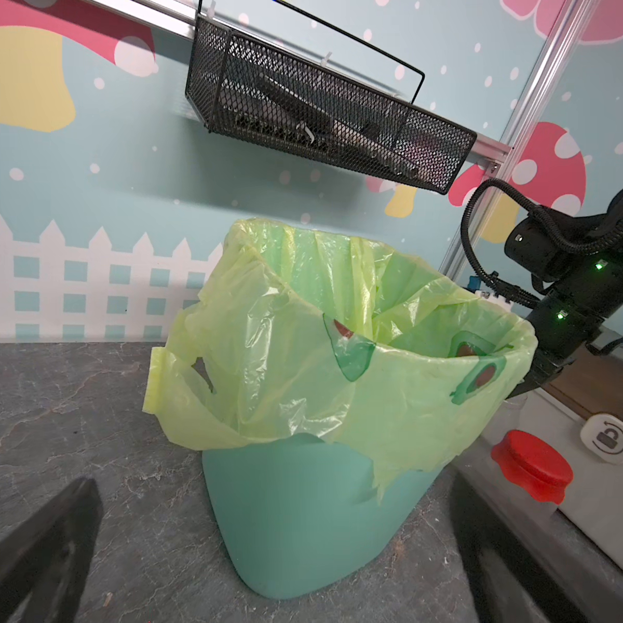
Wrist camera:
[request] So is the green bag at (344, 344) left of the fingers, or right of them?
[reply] Right.
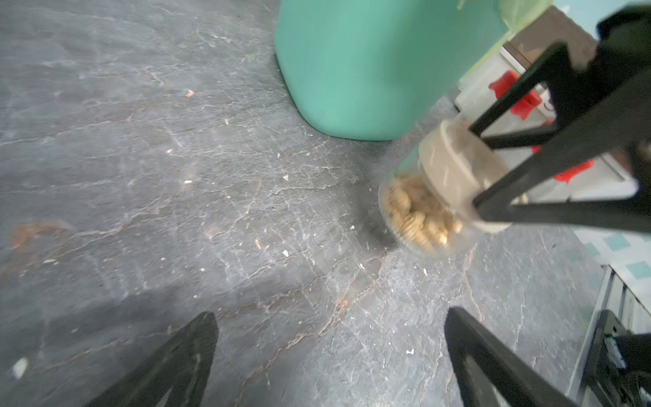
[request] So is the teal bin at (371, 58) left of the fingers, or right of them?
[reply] Right.
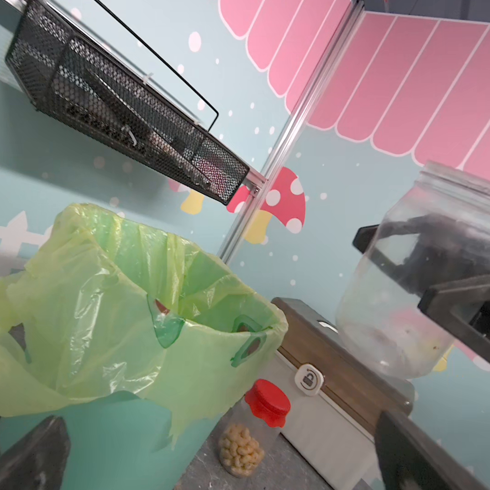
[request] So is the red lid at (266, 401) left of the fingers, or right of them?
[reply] Right.
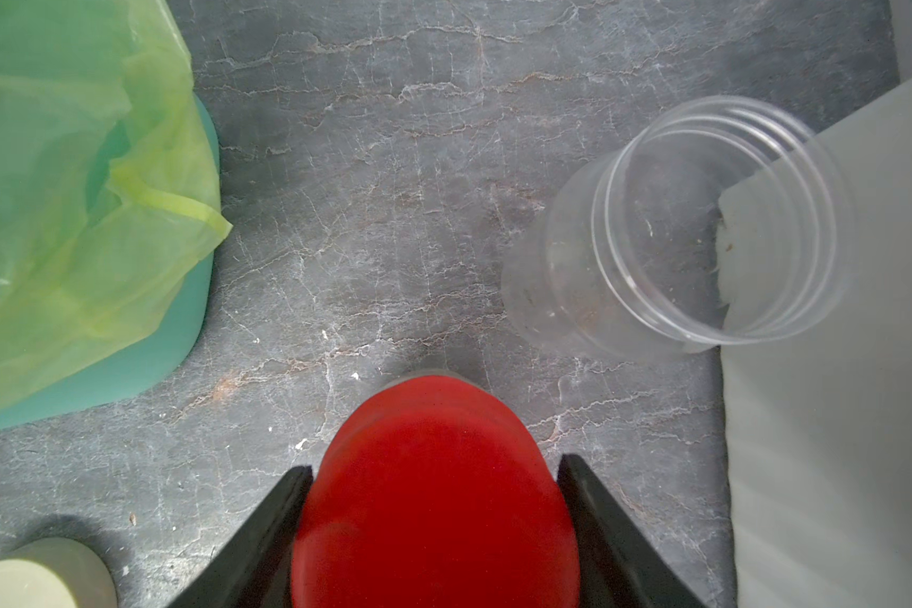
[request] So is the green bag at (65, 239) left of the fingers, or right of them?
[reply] Left.
